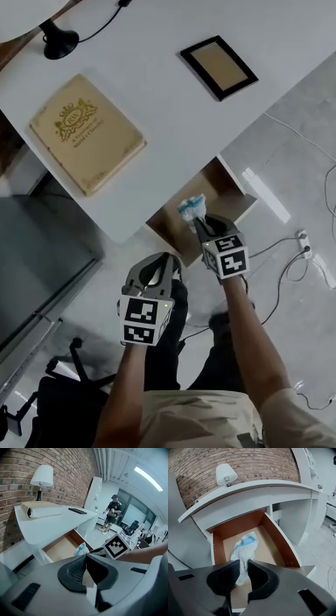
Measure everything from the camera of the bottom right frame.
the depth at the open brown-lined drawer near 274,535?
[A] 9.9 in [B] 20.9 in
A
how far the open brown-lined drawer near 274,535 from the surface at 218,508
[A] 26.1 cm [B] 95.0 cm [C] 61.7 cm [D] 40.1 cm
A
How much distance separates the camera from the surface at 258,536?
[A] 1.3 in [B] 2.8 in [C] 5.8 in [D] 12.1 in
D
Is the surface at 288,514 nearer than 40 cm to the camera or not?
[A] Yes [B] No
B
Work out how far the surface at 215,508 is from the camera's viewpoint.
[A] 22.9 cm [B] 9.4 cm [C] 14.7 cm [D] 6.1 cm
C
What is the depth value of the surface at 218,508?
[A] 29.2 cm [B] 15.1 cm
B
